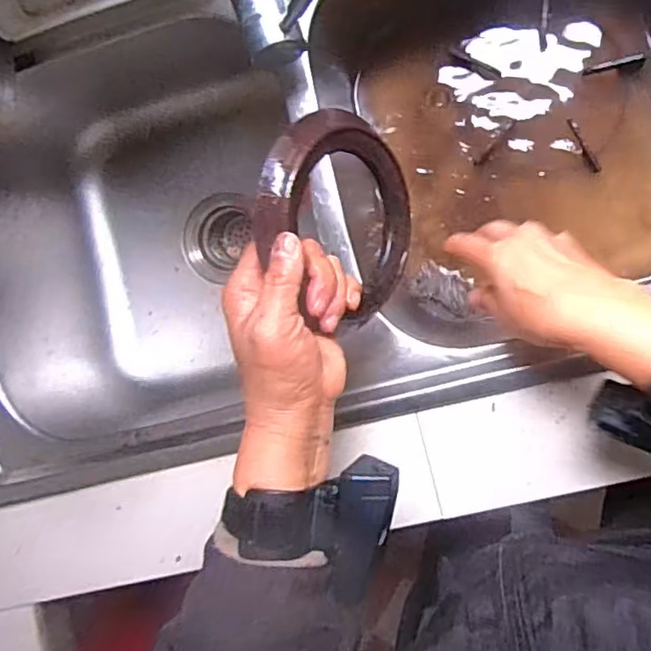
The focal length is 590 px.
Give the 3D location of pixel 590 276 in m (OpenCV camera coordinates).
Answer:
(0.170, -0.033, 0.354)

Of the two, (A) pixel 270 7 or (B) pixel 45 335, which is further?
(B) pixel 45 335

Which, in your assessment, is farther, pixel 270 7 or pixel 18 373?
pixel 18 373

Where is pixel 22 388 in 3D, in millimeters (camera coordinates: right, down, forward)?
(-285, 50, 649)

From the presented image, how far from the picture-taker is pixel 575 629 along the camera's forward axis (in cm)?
24.0

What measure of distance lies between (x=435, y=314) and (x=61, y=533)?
40.4 cm

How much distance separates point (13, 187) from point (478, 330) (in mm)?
526

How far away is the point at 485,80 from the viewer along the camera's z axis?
0.589 metres

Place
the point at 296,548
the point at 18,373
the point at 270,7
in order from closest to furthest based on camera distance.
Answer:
the point at 296,548
the point at 270,7
the point at 18,373

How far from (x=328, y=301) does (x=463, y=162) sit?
13.04 inches

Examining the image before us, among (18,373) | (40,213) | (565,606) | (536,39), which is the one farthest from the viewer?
(40,213)

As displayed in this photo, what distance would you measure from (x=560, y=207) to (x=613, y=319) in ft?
0.934

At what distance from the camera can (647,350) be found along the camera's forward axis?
12.56 inches

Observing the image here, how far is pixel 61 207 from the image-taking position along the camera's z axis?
2.478ft

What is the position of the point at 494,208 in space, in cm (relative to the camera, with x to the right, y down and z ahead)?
(18.9, -13.2, 61.7)

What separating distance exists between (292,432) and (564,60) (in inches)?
19.59

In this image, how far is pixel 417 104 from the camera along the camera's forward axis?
0.615 metres

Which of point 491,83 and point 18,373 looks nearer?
point 491,83

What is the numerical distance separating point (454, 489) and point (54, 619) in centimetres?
39.9

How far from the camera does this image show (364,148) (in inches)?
15.97

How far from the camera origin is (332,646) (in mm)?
358

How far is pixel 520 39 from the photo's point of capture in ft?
1.940

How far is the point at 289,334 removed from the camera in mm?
339
